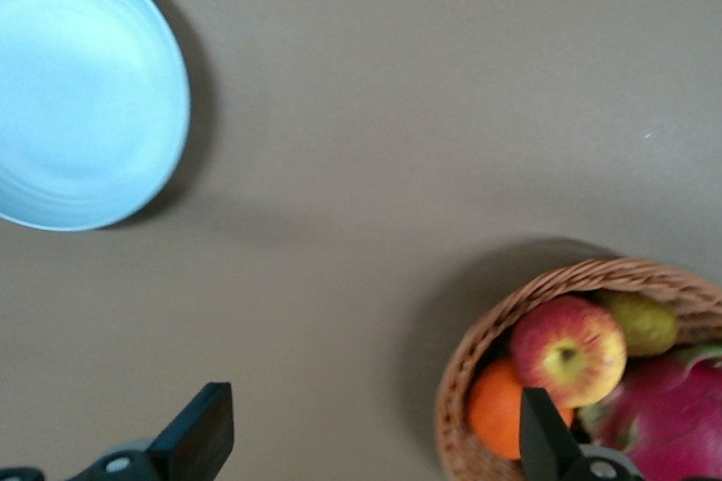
Would the apple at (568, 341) get closer to the centre if the camera's view shifted right? -> yes
Hand placement for shoving the apple toward the gripper: right or left side of it, from the camera's view? -> right
